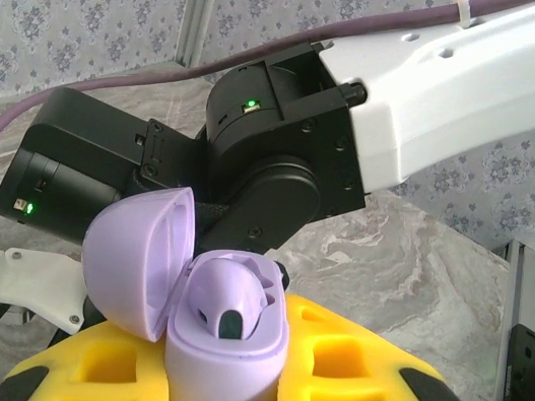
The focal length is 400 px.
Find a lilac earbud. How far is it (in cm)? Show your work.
Position in the image: (226, 296)
Endpoints: (189, 280), (259, 316)
Apparent size = √((259 − 189)² + (316 − 280)²) = 79 px
Actual size ≈ 1.3 cm
Depth = focal length × actual size / apparent size = 400 × 1.3 / 79 = 6.6 cm
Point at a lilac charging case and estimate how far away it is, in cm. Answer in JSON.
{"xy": [145, 282], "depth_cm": 5.8}
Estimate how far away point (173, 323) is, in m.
0.06
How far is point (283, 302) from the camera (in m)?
0.07
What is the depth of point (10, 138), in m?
0.53
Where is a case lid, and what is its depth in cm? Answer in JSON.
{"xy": [139, 242], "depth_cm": 6.0}
